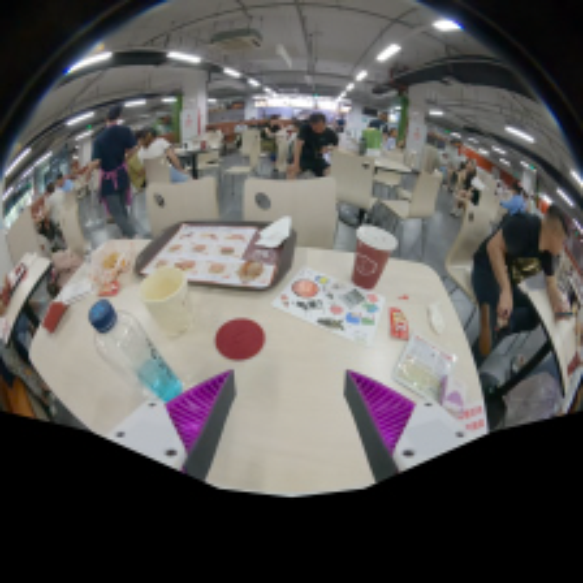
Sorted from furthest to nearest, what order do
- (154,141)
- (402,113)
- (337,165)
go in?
1. (402,113)
2. (154,141)
3. (337,165)

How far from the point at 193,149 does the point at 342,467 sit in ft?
10.43

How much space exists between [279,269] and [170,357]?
0.29 metres

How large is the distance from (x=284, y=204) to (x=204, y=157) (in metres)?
2.82

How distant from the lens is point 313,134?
82.95 inches

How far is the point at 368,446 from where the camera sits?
0.08 meters

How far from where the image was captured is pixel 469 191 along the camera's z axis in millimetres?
2707

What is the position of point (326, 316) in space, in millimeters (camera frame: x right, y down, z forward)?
(66, 51, 440)

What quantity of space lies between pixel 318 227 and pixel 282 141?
224.2 centimetres

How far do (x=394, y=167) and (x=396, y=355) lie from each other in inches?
81.88

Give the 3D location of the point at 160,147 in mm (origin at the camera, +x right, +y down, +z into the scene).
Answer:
(-1514, -1632, 1849)

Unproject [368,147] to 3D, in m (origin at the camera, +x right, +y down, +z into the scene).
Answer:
(0.801, -1.523, 1.968)

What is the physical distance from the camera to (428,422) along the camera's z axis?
0.237 feet

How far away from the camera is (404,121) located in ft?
13.49

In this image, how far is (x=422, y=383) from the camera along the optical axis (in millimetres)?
326

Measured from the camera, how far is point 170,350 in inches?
14.19

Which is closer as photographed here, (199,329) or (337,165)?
(199,329)

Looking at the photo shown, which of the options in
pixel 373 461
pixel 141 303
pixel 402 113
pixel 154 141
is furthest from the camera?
pixel 402 113

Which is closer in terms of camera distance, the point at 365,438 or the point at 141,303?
the point at 365,438

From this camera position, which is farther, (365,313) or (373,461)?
(365,313)

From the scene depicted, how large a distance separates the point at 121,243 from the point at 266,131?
4.18 metres

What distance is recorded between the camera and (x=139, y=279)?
49.1 centimetres

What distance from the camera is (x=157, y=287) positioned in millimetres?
374
